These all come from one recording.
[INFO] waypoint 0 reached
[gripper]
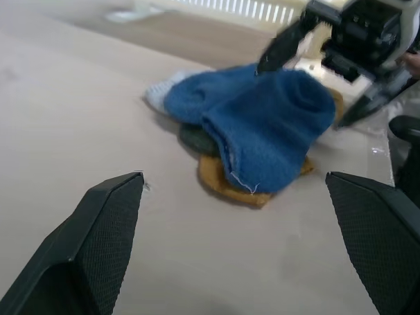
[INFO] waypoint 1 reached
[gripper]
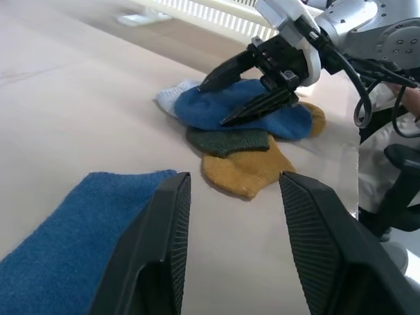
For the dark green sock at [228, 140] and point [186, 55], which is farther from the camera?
point [186, 55]
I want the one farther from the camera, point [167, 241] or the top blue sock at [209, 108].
the top blue sock at [209, 108]
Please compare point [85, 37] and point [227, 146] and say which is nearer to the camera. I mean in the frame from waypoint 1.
point [227, 146]
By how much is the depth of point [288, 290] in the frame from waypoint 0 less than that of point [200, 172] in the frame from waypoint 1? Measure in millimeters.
100 millimetres
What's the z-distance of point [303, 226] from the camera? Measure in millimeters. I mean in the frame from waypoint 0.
approximately 179 millimetres
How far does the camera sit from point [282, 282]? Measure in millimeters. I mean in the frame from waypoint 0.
approximately 148 millimetres
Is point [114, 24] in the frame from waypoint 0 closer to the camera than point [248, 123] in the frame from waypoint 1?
no
